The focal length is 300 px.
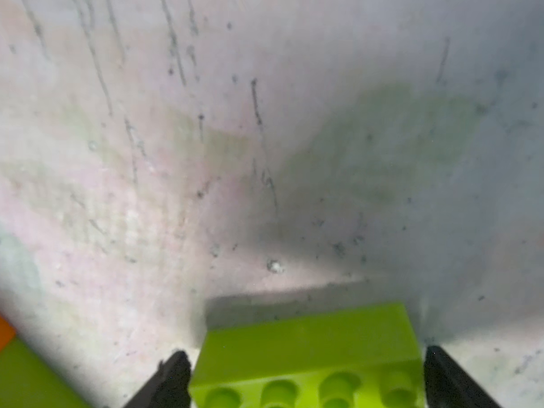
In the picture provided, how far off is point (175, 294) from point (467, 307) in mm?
93

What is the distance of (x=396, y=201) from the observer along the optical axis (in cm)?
8.0

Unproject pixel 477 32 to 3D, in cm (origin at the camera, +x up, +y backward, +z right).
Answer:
(3.5, -6.1, 4.5)

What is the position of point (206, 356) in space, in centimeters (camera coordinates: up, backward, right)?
(-4.3, -9.6, -1.9)

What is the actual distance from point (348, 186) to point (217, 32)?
47 mm

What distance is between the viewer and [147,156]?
0.081 meters

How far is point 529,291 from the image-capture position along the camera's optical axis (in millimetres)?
87

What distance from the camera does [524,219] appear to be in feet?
0.255

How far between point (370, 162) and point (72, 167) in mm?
79

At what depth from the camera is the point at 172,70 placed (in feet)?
0.234

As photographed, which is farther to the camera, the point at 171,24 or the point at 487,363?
the point at 487,363

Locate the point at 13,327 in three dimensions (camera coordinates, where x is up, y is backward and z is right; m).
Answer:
(-0.038, -0.111, -0.085)

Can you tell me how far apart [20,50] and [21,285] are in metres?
0.067

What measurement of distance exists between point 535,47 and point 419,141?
30mm

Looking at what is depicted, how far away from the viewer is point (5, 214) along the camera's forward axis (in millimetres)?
92

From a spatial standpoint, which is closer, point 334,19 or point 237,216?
point 334,19

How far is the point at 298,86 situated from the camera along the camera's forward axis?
7.0 centimetres

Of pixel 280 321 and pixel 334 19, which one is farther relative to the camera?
pixel 280 321

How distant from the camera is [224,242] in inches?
3.55

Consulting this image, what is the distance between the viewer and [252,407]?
0.091m

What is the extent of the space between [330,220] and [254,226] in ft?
0.071
